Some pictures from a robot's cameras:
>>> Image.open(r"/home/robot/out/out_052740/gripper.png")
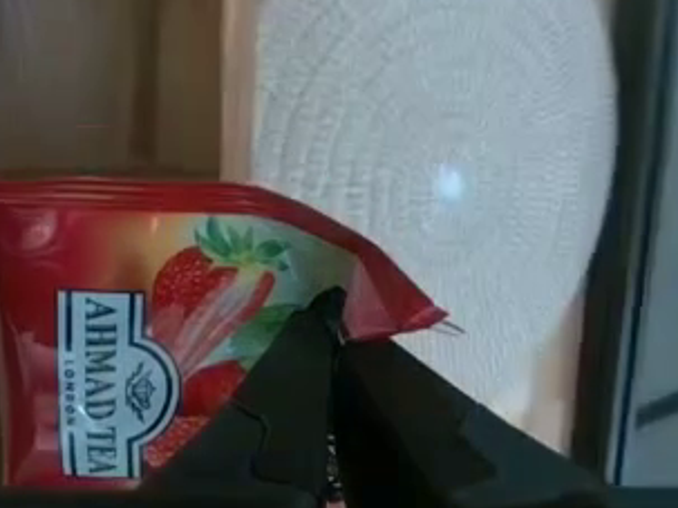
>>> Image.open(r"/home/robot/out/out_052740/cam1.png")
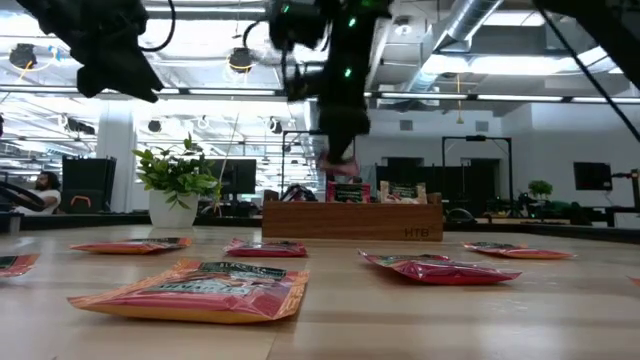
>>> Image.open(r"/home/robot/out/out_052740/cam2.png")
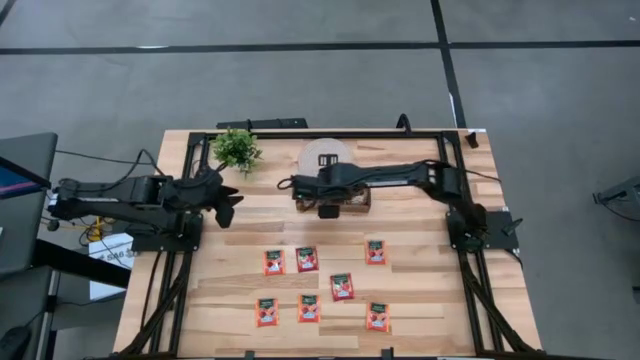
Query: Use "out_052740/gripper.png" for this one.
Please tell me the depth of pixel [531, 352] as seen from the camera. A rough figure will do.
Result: 322 millimetres
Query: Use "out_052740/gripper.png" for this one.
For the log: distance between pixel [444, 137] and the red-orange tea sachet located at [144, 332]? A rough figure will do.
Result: 179 millimetres
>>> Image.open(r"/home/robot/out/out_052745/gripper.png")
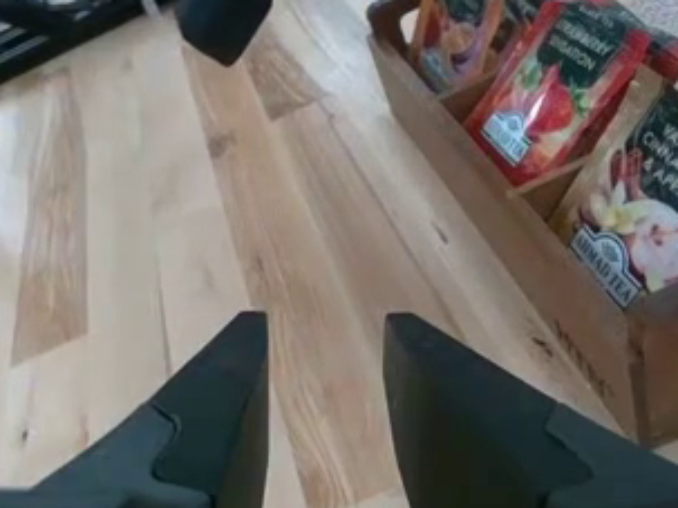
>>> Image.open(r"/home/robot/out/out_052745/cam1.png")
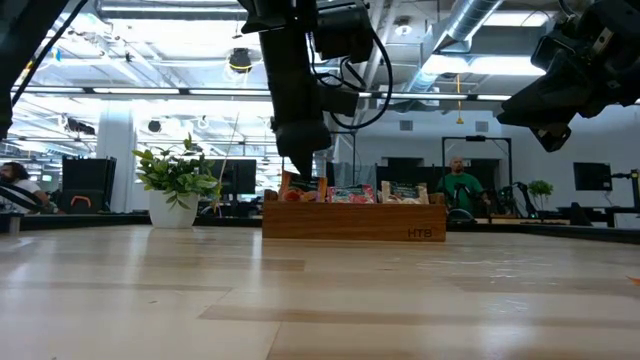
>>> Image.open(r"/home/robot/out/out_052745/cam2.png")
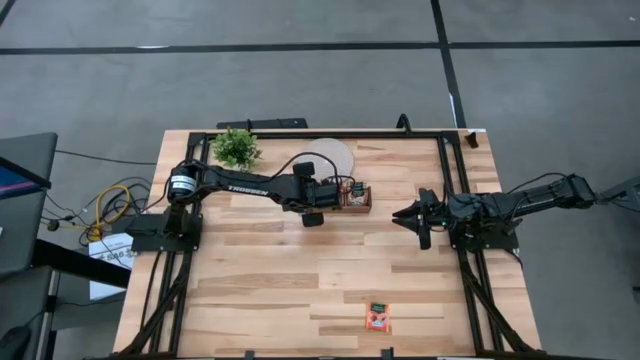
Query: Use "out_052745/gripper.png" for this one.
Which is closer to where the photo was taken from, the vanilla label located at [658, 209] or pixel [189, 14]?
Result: The vanilla label located at [658, 209]
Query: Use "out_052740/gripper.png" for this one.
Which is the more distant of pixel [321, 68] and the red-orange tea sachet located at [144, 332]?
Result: Pixel [321, 68]
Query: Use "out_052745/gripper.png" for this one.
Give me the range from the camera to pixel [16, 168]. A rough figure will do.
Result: 528 millimetres
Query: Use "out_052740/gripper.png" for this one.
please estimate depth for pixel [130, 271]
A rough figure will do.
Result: 102 millimetres
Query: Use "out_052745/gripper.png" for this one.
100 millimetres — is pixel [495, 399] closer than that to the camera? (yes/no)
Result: Yes
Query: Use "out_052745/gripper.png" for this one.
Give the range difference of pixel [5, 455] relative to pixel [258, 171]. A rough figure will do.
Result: -96 millimetres
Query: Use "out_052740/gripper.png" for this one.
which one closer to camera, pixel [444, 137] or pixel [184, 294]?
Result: Pixel [184, 294]
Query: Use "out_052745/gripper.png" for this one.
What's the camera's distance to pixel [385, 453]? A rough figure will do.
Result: 269 millimetres
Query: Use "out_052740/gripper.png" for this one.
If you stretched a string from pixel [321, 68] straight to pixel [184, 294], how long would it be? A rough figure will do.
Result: 137 millimetres
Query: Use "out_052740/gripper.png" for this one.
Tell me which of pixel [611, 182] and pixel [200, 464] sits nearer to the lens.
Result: Pixel [200, 464]
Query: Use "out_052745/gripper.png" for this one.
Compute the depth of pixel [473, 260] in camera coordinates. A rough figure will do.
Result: 320 millimetres
